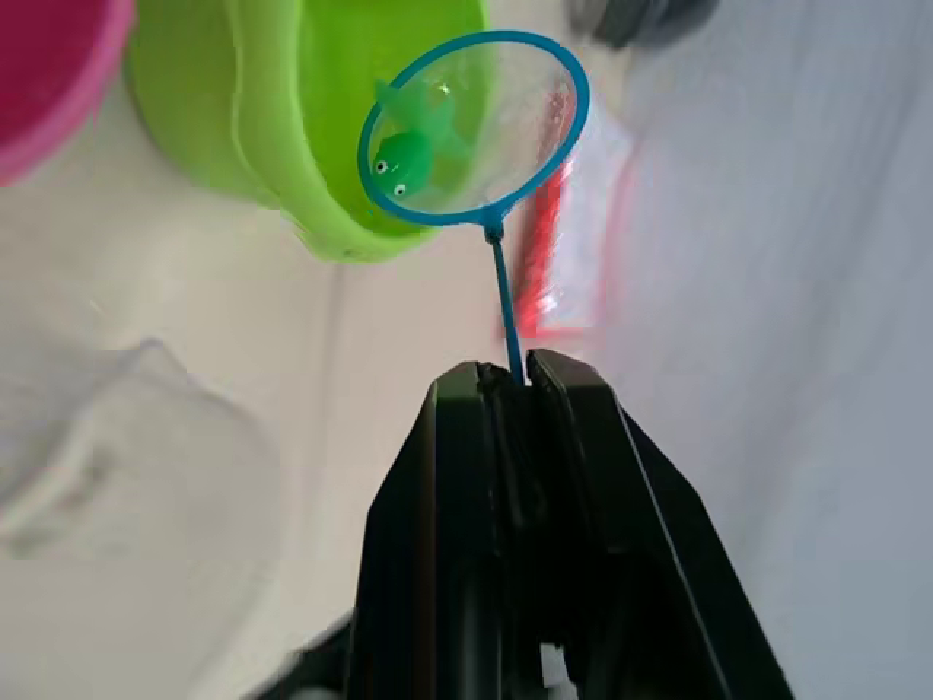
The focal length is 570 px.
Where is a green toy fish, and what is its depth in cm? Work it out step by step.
Position in the image: (403, 164)
Opposite edges: (384, 140), (464, 144)
Span in the image = √((464 − 384)² + (144 − 140)²) = 80 px
Actual span ≈ 2.6 cm
Distance = focal length × actual span / span in the image = 570 × 2.6 / 80 = 18.5 cm
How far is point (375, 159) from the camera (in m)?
0.190
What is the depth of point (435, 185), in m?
0.180
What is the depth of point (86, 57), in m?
0.129
